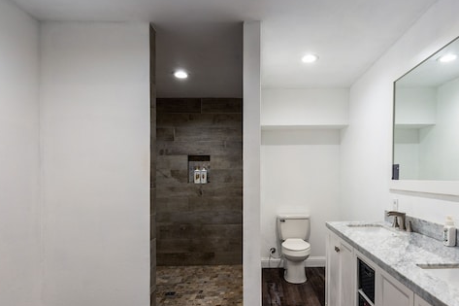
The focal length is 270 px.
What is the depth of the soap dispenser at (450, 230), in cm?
158.2
